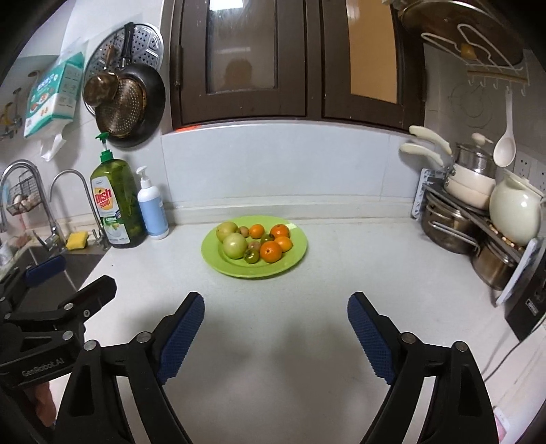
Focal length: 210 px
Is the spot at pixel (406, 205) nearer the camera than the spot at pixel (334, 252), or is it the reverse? The spot at pixel (334, 252) is closer to the camera.
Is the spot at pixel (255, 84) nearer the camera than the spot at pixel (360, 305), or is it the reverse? The spot at pixel (360, 305) is closer to the camera.
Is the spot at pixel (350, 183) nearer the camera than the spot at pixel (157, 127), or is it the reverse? The spot at pixel (157, 127) is closer to the camera.
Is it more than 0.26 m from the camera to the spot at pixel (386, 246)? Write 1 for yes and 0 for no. 1
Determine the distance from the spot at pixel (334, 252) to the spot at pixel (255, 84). About 0.470 m, straight-line.
